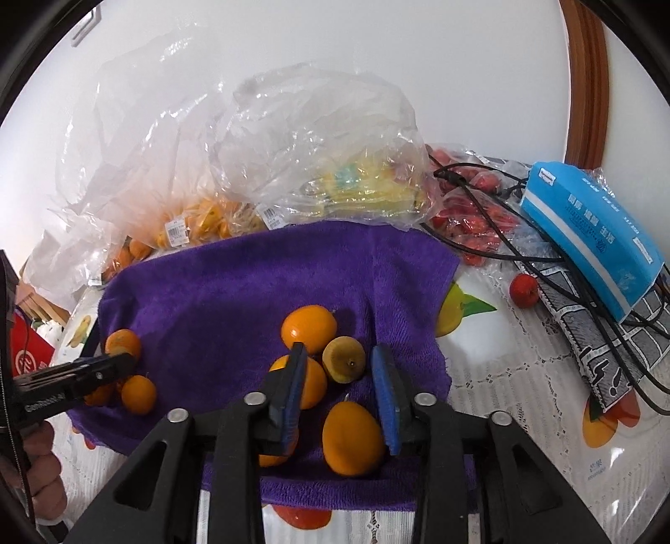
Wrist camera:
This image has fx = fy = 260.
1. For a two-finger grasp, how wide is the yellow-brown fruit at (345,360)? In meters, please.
The physical width of the yellow-brown fruit at (345,360) comes out to 0.025 m.
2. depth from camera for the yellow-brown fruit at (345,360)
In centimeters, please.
The yellow-brown fruit at (345,360) sits 14.3 cm from the camera.
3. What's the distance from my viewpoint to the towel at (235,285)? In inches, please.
Looking through the camera, the towel at (235,285) is about 9.3 in away.
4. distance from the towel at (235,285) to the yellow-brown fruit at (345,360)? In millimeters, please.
Between the towel at (235,285) and the yellow-brown fruit at (345,360), the distance is 146 mm.
